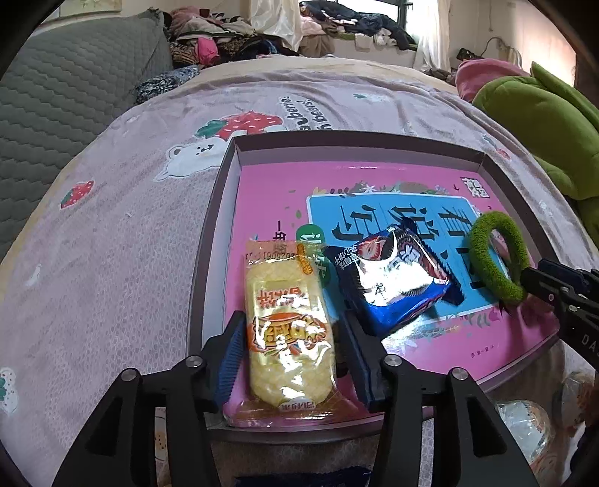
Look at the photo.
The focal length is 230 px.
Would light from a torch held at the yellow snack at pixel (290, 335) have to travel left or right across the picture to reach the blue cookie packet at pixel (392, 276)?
right
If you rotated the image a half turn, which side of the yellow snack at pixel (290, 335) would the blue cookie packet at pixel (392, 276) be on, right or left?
left
